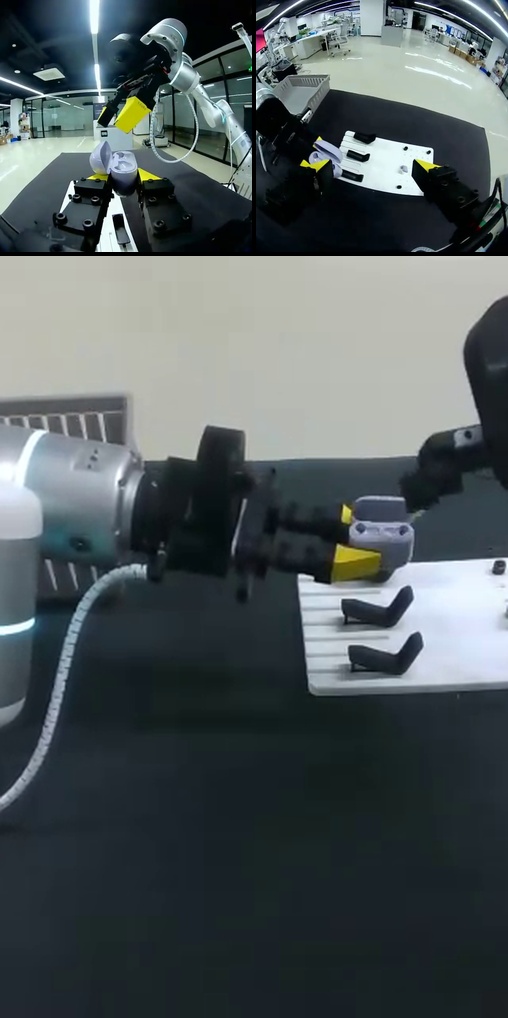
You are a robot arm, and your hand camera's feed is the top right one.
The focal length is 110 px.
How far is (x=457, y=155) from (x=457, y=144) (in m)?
0.049

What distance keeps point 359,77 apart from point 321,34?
1977mm

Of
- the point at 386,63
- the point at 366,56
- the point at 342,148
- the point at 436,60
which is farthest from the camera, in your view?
the point at 436,60

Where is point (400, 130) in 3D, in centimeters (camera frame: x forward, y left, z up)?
(37.8, -6.2, -1.7)

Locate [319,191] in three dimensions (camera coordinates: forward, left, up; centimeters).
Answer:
(6.4, 4.7, -5.1)

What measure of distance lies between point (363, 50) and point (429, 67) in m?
1.915

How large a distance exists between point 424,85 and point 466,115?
0.924 m

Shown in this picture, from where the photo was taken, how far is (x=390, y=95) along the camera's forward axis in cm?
159.3

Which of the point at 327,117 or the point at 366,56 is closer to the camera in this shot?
the point at 327,117

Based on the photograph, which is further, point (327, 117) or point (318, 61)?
point (318, 61)

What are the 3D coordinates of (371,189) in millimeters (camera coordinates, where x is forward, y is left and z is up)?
(269, 26, -174)

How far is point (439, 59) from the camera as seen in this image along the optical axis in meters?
2.768

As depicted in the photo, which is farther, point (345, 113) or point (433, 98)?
point (433, 98)

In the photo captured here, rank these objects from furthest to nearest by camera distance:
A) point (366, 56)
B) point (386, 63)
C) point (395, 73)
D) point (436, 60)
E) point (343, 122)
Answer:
point (436, 60), point (366, 56), point (386, 63), point (395, 73), point (343, 122)

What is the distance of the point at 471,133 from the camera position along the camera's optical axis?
39.9cm

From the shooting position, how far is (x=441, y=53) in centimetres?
323.5

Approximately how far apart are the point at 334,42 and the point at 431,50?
3.431 meters

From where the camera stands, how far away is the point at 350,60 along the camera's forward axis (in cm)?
224.9

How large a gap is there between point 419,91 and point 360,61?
1520mm

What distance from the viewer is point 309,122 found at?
14.39 inches

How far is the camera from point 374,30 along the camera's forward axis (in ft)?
11.551

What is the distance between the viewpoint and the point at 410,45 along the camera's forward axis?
10.595 ft

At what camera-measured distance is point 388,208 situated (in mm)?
241
